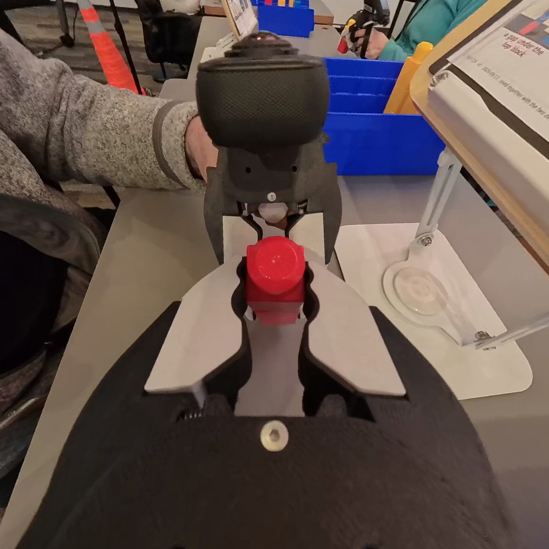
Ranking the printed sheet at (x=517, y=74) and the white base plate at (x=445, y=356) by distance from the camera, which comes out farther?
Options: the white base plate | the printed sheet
the white base plate
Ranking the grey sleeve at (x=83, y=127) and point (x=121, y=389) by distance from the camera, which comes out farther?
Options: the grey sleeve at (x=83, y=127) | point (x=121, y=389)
the grey sleeve at (x=83, y=127)
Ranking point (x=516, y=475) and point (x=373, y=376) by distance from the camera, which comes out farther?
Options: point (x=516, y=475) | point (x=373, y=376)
point (x=516, y=475)
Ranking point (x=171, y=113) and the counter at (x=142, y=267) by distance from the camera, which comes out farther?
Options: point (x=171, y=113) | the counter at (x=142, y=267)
the counter at (x=142, y=267)
